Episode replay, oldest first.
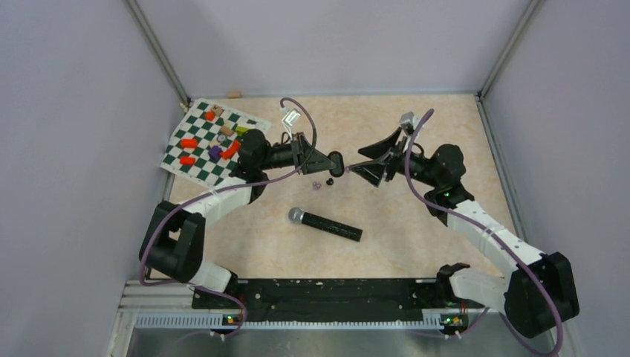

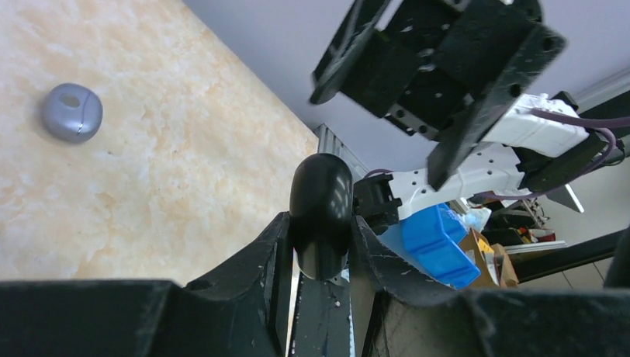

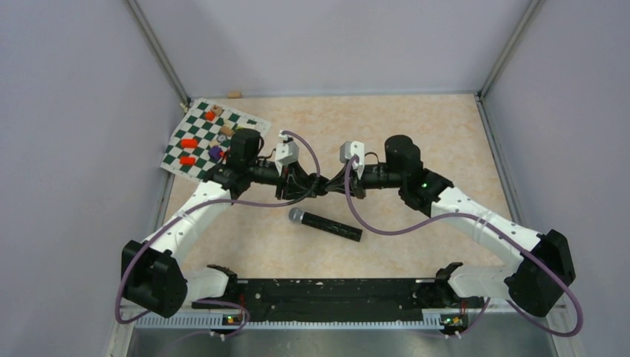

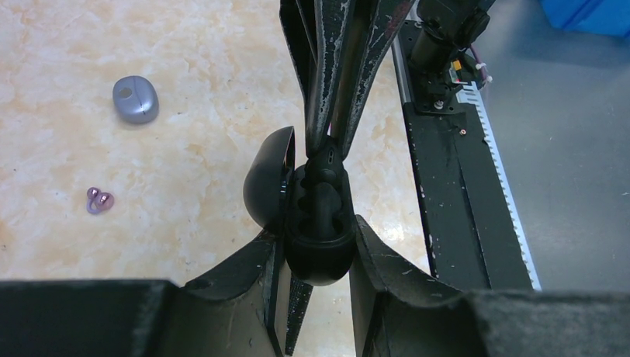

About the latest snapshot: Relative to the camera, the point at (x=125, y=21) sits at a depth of 0.485 m.
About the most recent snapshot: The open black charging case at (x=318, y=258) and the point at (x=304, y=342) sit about 0.262 m from each other.
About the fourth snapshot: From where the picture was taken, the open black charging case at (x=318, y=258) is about 0.103 m away.
